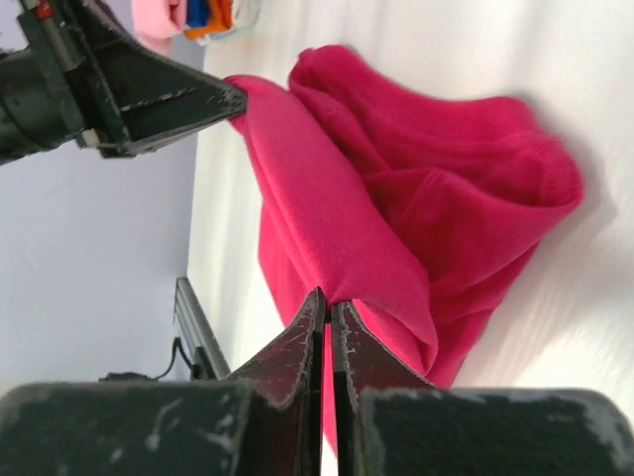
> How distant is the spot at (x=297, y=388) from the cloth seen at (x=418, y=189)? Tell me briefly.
Just about 16.0 cm.
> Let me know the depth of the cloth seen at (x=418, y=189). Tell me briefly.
Depth: 21.2 cm.
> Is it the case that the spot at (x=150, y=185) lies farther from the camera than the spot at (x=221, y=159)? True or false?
True.
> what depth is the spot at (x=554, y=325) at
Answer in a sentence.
The spot at (x=554, y=325) sits about 16.4 cm away.
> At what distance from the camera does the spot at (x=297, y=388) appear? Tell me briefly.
6.9 cm, roughly.
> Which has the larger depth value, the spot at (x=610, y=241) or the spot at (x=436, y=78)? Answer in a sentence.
The spot at (x=436, y=78) is the more distant one.
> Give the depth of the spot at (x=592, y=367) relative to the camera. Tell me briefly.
15.1 cm.
